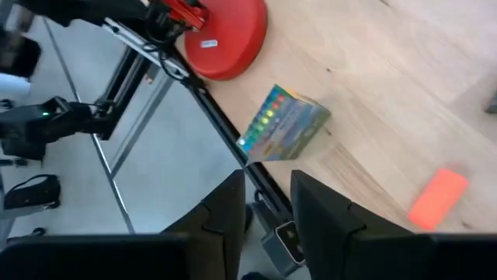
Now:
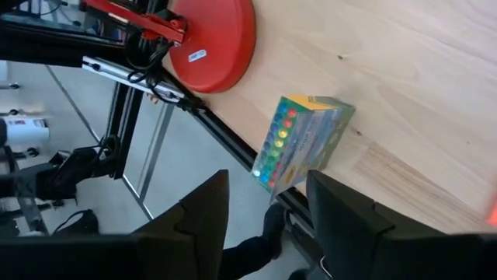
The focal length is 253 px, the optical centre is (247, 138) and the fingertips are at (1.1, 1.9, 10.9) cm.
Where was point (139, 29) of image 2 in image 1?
[166, 7]
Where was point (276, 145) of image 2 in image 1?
[263, 121]
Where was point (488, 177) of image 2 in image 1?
[415, 184]
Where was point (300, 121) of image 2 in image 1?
[285, 105]
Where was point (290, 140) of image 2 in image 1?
[273, 119]
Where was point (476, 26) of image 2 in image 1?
[430, 70]
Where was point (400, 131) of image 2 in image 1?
[361, 138]
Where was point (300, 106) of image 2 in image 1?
[287, 93]
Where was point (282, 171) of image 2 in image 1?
[262, 143]
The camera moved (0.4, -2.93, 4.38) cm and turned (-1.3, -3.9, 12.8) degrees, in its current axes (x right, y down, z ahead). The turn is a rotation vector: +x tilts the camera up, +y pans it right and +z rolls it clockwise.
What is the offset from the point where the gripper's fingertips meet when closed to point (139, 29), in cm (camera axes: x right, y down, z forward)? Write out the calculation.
In image 1: (166, 7)
Lens distortion: small
Without the rotation = (166, 7) rotated by (1.3, 3.9, -12.8) degrees = (157, 22)
Parallax in x = 157 - 139 = 18 px
Pixels from centre = 157 - 247 = -90 px
Depth = (focal length * move right - pixels from centre * move ahead) / parallax = (253 * 0.4 - (-90) * 4.38) / 18 = (101.2 - (-394.2)) / 18 = 495.4 / 18 = 27.5 cm
Right of the camera: about -11.9 cm
Down from the camera: about -11.9 cm
From the fingertips = (right, down, depth) - fingertips = (-11.9, -11.9, 27.5) - (1.1, 1.9, 10.9) = (-13.0, -13.8, 16.6) cm
Between the fingers? no
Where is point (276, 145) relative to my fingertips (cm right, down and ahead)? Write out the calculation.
In image 1: (263, 121)
Lens distortion: small
Without the rotation = (263, 121) rotated by (1.3, 3.9, -12.8) degrees = (275, 110)
Parallax in y = 110 - 145 = -35 px
Pixels from centre = 110 - 138 = -28 px
Depth = (focal length * move down - pixels from centre * move ahead) / parallax = (253 * (-2.93) - (-28) * 4.38) / (-35) = (-741.29 - (-122.64)) / (-35) = -618.65 / (-35) = 17.7 cm
Right of the camera = (x - centre x) * depth / focal length = (276 - 247) * 17.7 / 253 = 2.0 cm
Down from the camera = (y - centre y) * depth / focal length = (145 - 138) * 17.7 / 253 = 0.5 cm
From the fingertips = (right, down, depth) - fingertips = (2.0, 0.5, 17.7) - (1.1, 1.9, 10.9) = (0.9, -1.4, 6.8) cm
Between the fingers? no
